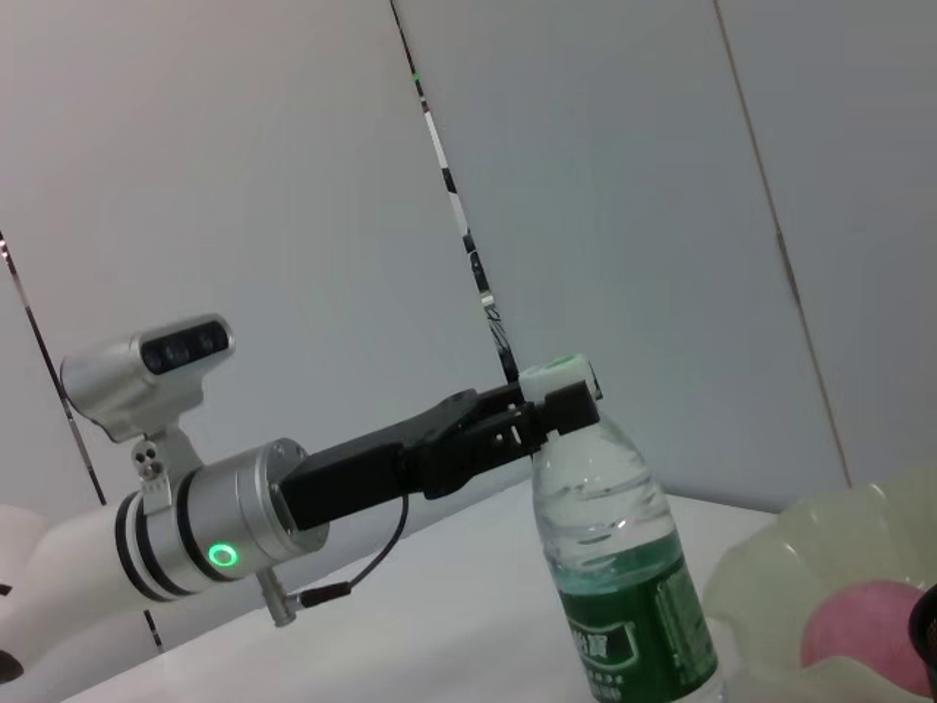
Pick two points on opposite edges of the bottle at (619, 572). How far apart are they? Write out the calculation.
Actual size ≈ 5.5 cm
Edges: (558, 592), (681, 552)
Apparent size = sqrt((681 - 558)^2 + (592 - 552)^2) = 129 px
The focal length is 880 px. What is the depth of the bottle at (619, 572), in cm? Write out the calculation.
Distance from the camera = focal length * actual size / apparent size = 880 * 5.5 / 129 = 37.5 cm
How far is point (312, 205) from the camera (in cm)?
86.8
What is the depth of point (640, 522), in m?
0.37
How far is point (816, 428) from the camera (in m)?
0.61
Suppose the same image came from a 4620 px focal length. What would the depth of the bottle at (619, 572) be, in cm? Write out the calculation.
Distance from the camera = focal length * actual size / apparent size = 4620 * 5.5 / 129 = 197.0 cm
